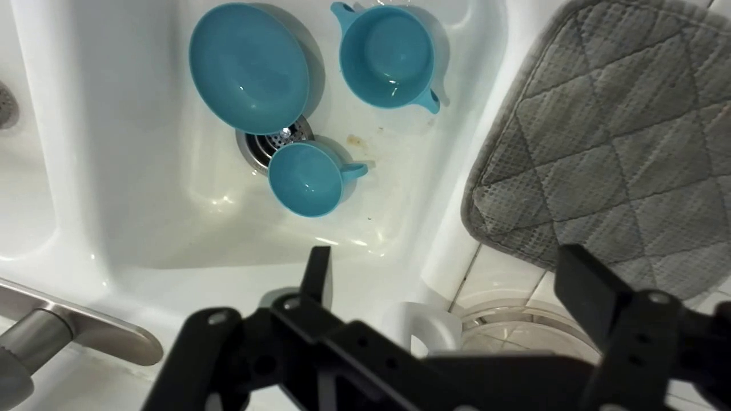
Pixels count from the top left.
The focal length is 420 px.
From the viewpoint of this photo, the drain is 0.57 metres away.
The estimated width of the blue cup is 0.10 metres.
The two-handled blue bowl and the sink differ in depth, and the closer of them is the two-handled blue bowl.
